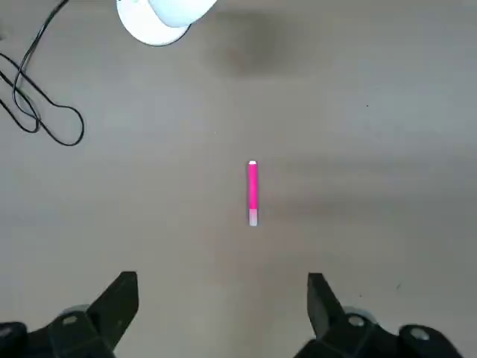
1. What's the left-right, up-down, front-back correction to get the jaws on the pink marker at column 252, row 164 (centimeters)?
right 3 cm, up 3 cm, forward 43 cm
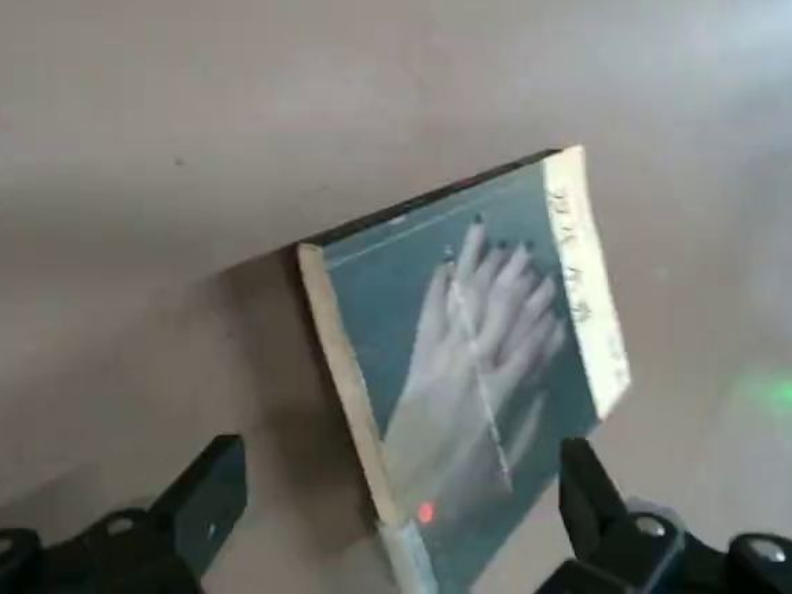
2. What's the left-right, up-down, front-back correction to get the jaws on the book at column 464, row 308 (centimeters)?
right 2 cm, up 2 cm, forward 8 cm
